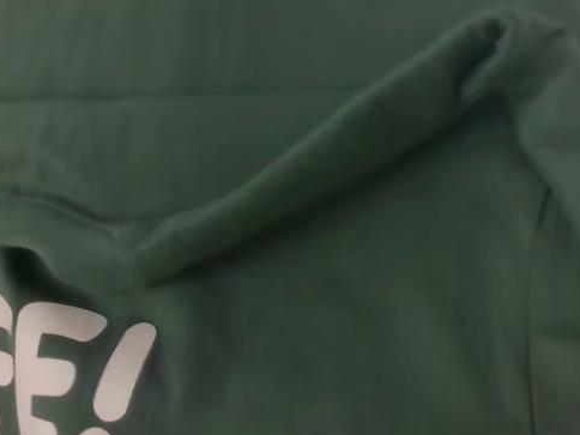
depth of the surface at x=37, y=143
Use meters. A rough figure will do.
0.32 meters
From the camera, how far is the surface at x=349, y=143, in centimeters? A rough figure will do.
25 centimeters
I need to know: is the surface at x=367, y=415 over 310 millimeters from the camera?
no
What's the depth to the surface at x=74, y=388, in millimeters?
268 millimeters
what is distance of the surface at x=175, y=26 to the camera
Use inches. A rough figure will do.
12 inches
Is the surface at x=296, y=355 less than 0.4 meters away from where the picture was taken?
yes
